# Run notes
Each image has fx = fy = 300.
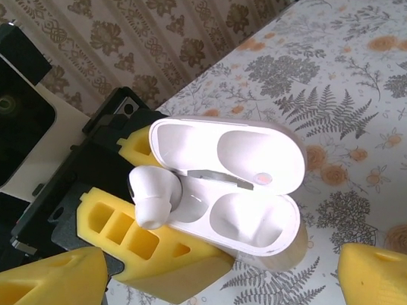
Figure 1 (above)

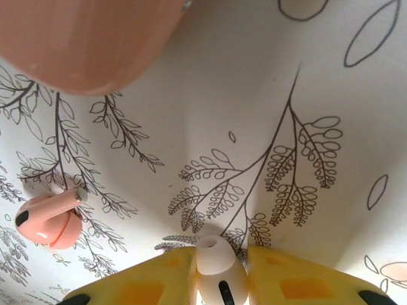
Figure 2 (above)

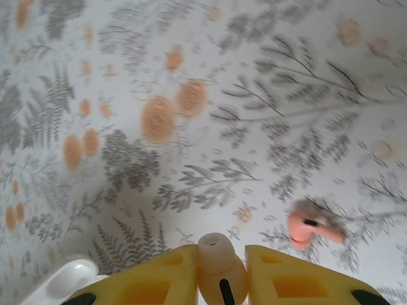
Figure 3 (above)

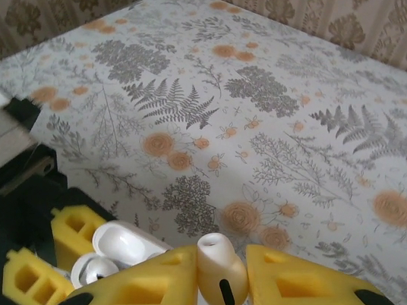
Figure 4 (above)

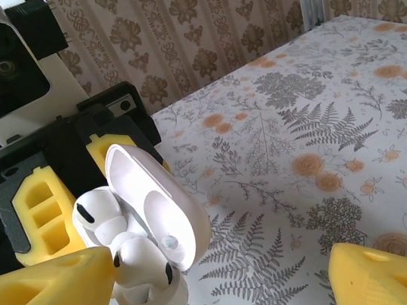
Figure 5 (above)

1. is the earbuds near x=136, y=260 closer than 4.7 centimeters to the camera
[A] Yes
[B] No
[B] No
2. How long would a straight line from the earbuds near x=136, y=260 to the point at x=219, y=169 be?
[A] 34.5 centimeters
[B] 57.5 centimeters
[A] 34.5 centimeters
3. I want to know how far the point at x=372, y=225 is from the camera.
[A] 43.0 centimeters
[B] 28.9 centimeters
[B] 28.9 centimeters
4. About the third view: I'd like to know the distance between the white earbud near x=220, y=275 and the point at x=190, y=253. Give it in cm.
1.1 centimeters
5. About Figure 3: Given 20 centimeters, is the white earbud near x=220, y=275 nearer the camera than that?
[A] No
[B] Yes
[B] Yes
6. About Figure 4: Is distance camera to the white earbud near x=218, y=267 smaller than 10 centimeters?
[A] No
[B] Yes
[B] Yes
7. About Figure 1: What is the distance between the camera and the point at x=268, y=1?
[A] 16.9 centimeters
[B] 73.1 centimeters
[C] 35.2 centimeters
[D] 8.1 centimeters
[B] 73.1 centimeters
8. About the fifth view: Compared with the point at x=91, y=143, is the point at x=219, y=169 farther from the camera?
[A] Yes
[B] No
[A] Yes
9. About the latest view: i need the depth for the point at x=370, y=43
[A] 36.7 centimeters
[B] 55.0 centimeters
[B] 55.0 centimeters
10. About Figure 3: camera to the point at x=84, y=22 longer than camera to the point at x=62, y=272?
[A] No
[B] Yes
[B] Yes
